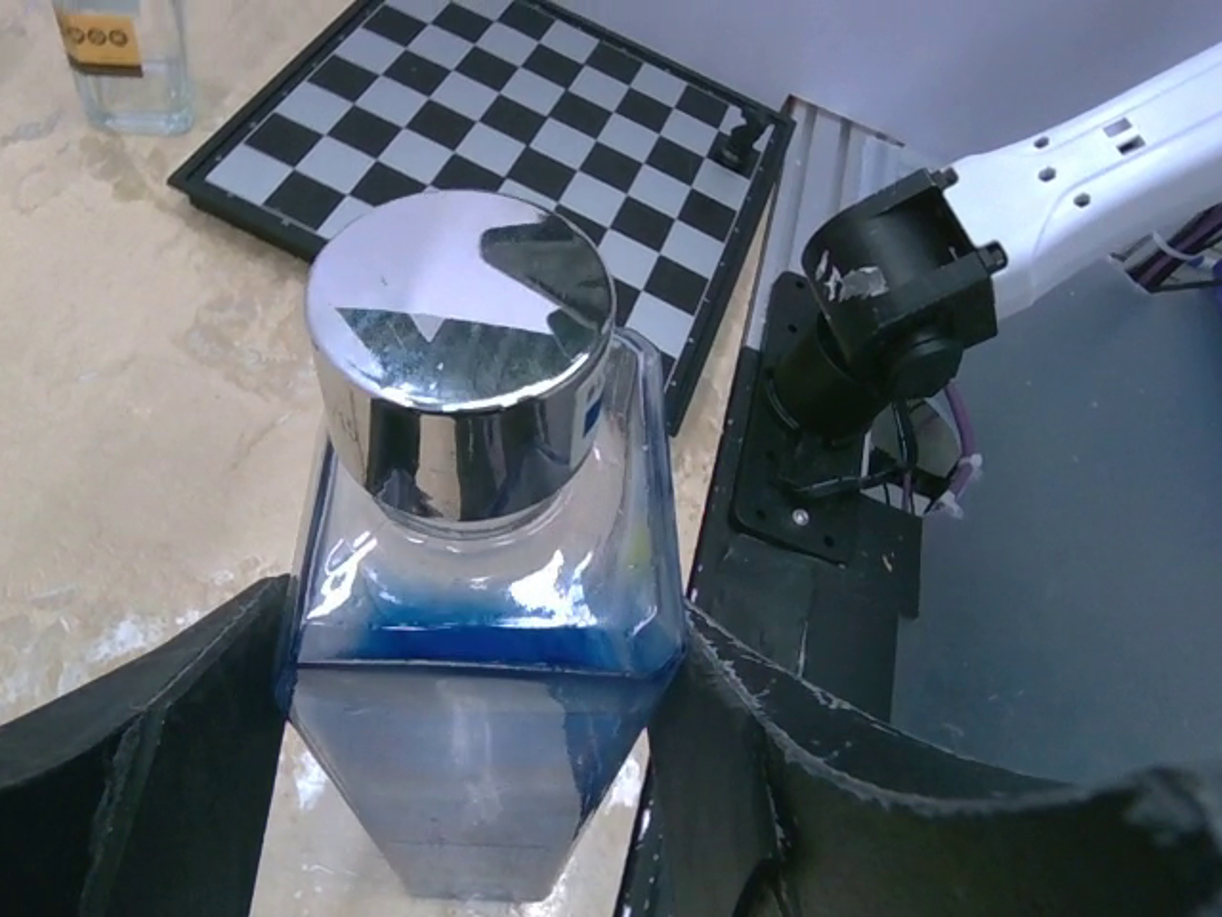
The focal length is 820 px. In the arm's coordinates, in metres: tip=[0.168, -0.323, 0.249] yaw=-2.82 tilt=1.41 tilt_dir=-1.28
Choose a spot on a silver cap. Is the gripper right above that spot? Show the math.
Silver cap: at (459, 295)
Going straight down, the gripper lands at: (464, 600)
Offset right in the image ≈ -0.010 m
Offset up in the image ≈ 0.003 m
Image right, in the arm's axes = (cos(yaw), sin(yaw)) = (cos(-2.82), sin(-2.82)) = (-0.949, -0.316)
Image up, in the arm's axes = (-sin(yaw), cos(yaw)) = (0.316, -0.949)
Move = offset right * image right + offset up * image up = -0.010 * (-0.949, -0.316) + 0.003 * (0.316, -0.949) = (0.010, 0.000) m
Goal = tip + move = (0.168, -0.323) + (0.010, 0.000) = (0.178, -0.323) m
Length of the move = sqrt(0.010^2 + 0.000^2) = 0.010 m
Lined up (within 0.02 m)? 0.010 < 0.02, so yes
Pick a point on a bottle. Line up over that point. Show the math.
Bottle: at (487, 644)
Going straight down, the gripper lands at: (464, 600)
Offset right in the image ≈ -0.002 m
Offset up in the image ≈ -0.024 m
Image right, in the arm's axes = (cos(yaw), sin(yaw)) = (cos(-2.82), sin(-2.82)) = (-0.949, -0.316)
Image up, in the arm's axes = (-sin(yaw), cos(yaw)) = (0.316, -0.949)
Move = offset right * image right + offset up * image up = -0.002 * (-0.949, -0.316) + (-0.024) * (0.316, -0.949) = (-0.006, 0.023) m
Goal = tip + move = (0.168, -0.323) + (-0.006, 0.023) = (0.162, -0.300) m
Length of the move = sqrt((-0.006)^2 + 0.023^2) = 0.024 m
Lined up before moving (within 0.02 m)? 0.024 >= 0.02, so no
